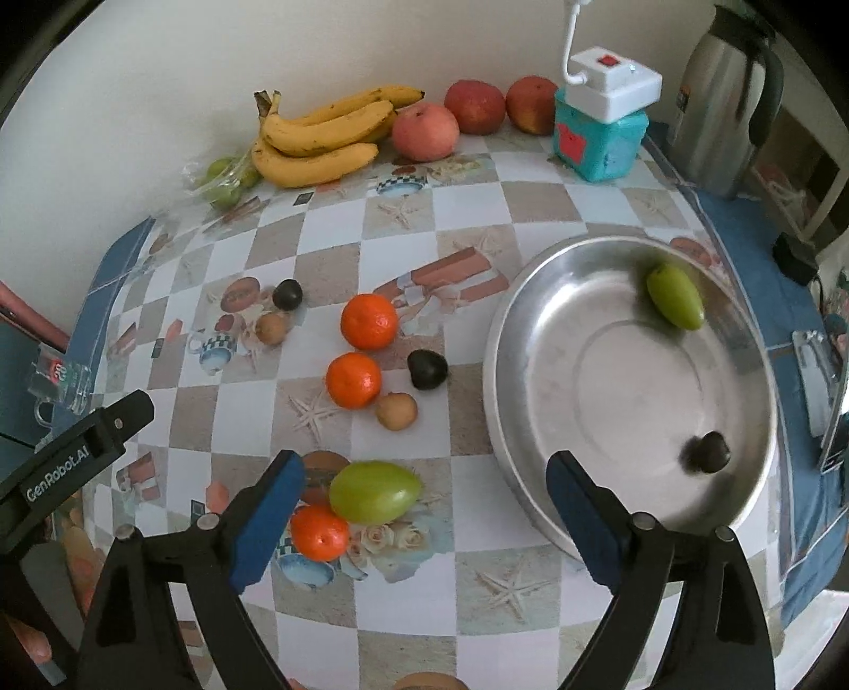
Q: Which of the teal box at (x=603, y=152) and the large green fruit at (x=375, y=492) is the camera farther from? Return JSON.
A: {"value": "teal box"}
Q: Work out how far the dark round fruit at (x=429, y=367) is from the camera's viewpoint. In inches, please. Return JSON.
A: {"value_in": 8.0}
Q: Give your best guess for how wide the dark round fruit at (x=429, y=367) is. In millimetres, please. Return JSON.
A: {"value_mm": 25}
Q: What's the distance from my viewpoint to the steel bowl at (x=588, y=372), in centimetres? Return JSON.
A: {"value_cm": 20.3}
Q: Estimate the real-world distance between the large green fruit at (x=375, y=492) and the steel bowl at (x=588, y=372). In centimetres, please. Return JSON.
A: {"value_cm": 15.8}
